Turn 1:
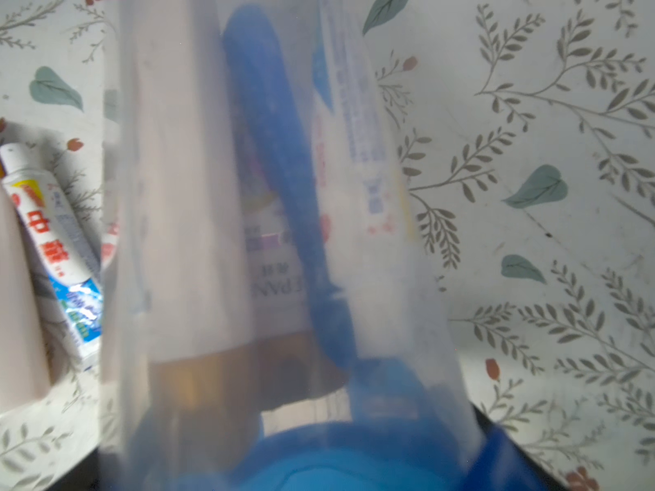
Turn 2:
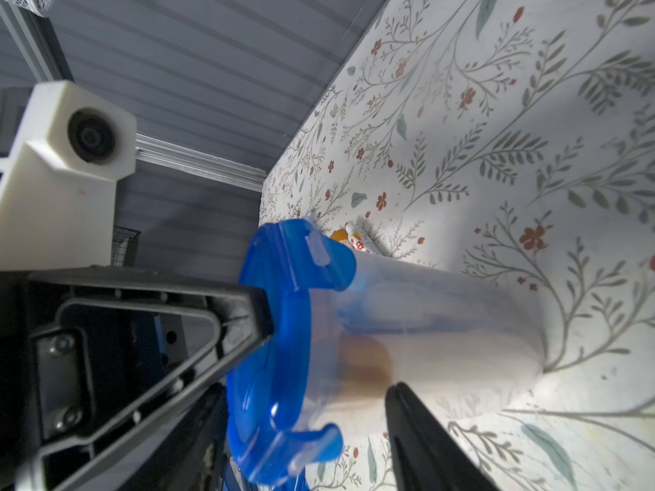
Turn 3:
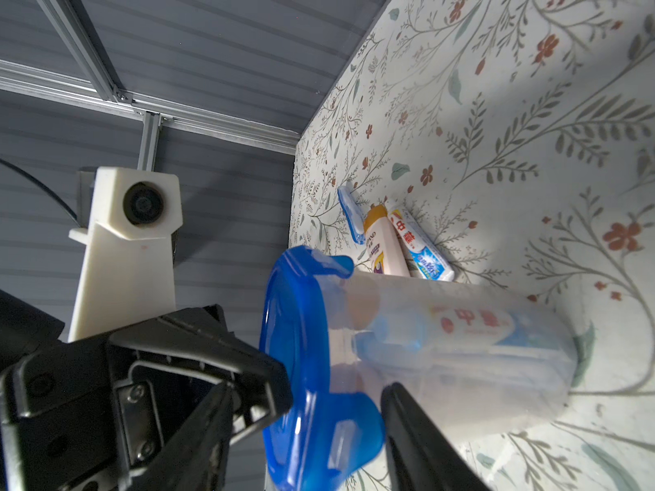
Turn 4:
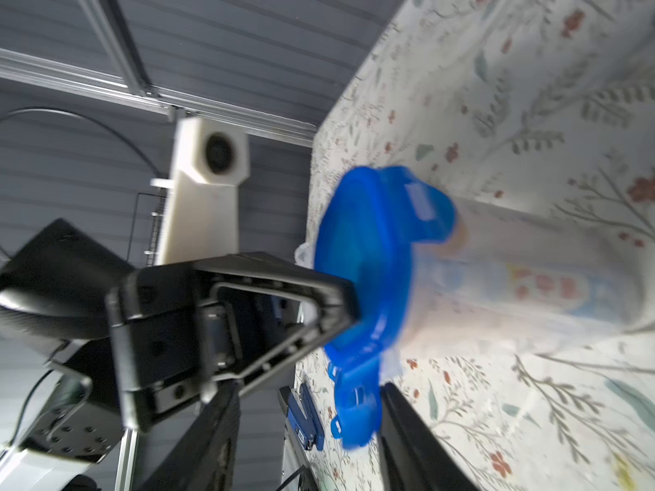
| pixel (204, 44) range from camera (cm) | 53 |
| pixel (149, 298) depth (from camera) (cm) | 11 |
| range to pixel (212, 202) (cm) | 15 |
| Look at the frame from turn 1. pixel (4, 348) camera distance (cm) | 11 |
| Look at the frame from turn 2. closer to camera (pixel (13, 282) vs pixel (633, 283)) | pixel (13, 282) |
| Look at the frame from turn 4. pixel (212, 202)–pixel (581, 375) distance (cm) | 23 |
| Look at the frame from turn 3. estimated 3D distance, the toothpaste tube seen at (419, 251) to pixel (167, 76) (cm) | 65 |
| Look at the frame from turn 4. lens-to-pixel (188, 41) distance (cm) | 53 |
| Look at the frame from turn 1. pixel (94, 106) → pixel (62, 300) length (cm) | 9 |
